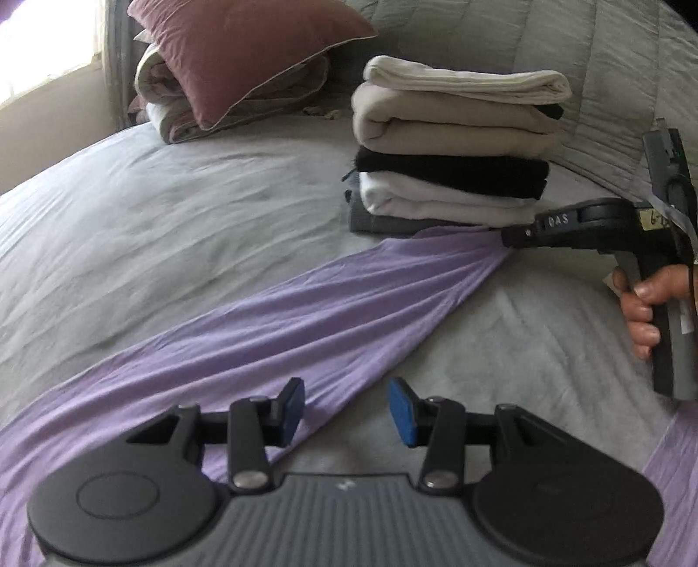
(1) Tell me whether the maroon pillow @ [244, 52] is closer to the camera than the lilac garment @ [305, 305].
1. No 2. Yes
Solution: 1.
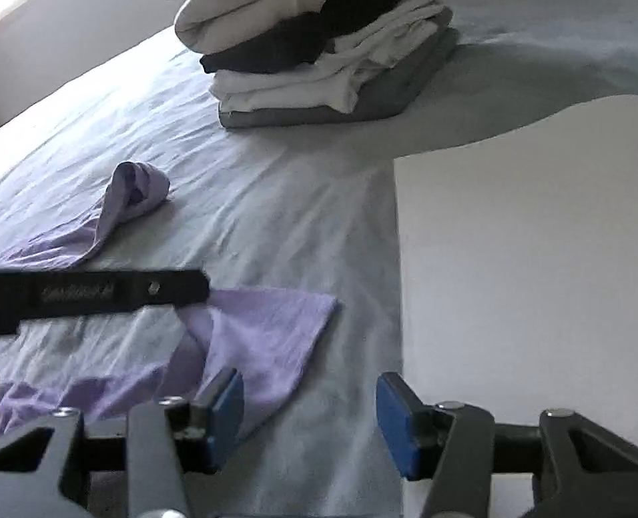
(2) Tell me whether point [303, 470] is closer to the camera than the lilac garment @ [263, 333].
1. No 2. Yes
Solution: 2.
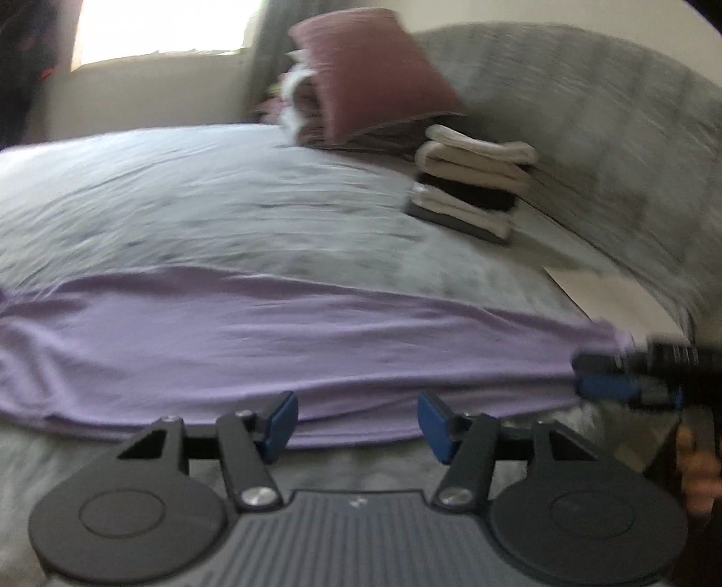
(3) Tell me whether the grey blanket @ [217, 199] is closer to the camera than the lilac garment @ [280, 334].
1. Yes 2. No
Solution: 2.
